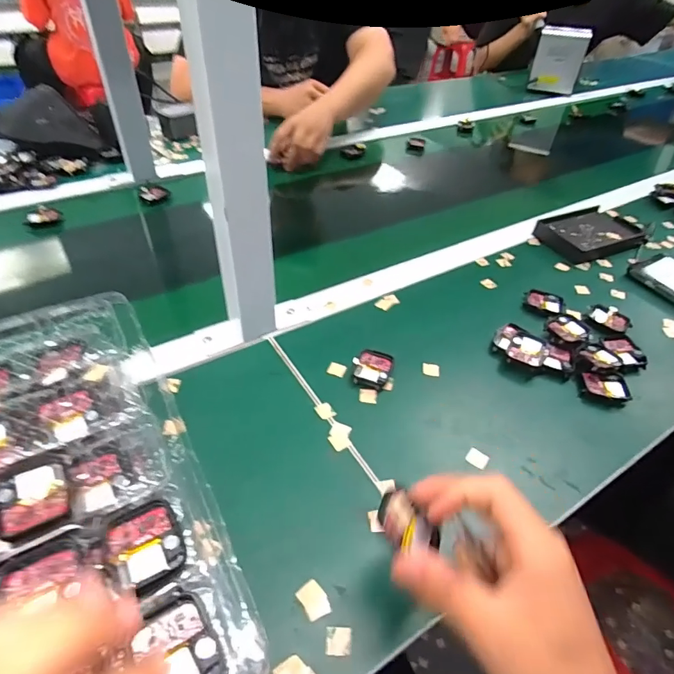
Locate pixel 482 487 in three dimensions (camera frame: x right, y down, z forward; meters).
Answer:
(0.083, 0.086, 0.254)

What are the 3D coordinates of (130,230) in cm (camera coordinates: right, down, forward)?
(-36.9, -19.0, 79.1)

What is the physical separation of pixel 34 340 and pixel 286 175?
0.574 m

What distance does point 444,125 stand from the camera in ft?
3.357

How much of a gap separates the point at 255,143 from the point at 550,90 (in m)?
1.212

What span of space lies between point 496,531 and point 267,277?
0.968 ft

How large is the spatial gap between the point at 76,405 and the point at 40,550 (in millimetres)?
98

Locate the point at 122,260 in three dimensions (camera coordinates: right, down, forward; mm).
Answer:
(-394, -140, 813)

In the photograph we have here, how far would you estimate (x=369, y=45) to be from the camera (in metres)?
0.920

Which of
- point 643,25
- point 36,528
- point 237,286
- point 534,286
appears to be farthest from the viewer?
point 643,25

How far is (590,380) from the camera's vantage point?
45.3 cm

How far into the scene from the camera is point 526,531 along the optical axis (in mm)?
236

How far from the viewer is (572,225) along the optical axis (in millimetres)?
664

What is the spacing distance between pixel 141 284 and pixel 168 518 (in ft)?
2.238

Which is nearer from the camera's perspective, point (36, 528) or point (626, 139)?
point (36, 528)

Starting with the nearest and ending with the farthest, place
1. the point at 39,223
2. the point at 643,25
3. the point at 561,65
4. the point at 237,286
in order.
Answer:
the point at 237,286, the point at 39,223, the point at 561,65, the point at 643,25

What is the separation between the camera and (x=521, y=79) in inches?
51.87

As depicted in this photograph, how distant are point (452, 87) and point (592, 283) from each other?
140.5 centimetres

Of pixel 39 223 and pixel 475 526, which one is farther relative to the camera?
pixel 39 223

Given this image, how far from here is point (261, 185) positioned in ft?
1.214

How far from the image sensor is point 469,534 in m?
0.245

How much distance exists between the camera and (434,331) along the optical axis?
1.656 feet

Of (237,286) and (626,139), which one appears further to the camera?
(626,139)
